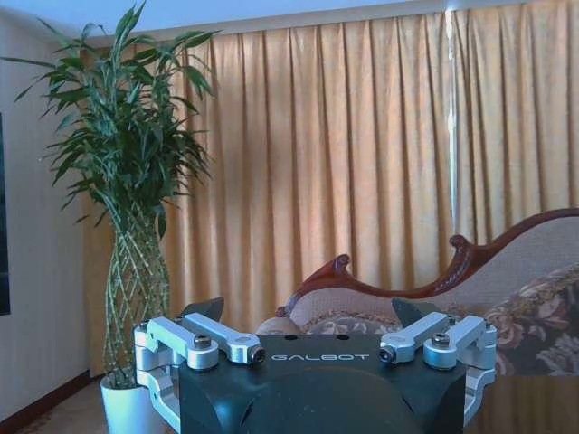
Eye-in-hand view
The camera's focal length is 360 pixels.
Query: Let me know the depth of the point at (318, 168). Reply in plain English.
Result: The point at (318, 168) sits about 2.33 meters away.
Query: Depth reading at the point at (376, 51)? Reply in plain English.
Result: Maybe 2.28 meters.
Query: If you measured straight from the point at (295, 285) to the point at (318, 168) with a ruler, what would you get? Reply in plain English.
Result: My estimate is 0.78 meters.
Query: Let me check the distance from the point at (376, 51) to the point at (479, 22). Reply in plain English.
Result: It's about 0.66 meters.
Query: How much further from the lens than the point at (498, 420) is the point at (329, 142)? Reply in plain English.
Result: Approximately 1.86 meters.
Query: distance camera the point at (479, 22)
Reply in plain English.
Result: 2.22 meters.
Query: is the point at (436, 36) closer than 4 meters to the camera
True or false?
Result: true
